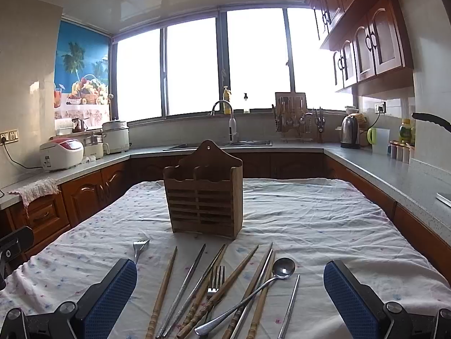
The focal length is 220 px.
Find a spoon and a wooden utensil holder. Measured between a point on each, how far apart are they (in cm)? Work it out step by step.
Spoon: at (283, 268), depth ≈ 30.6 cm
Wooden utensil holder: at (205, 198), depth ≈ 42.1 cm
Gap across the image ≈ 16.0 cm
Depth gap = 42.1 - 30.6 = 11.5 cm
Distance = sqrt(gap across the image^2 + depth gap^2) = sqrt(16.0^2 + 11.5^2) = 19.7 cm
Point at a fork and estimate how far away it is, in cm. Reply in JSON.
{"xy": [209, 312], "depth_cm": 25.0}
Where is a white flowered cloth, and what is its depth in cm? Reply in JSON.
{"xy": [316, 221], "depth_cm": 46.8}
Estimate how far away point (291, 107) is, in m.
1.66
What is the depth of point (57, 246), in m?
0.39
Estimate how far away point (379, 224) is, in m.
0.42
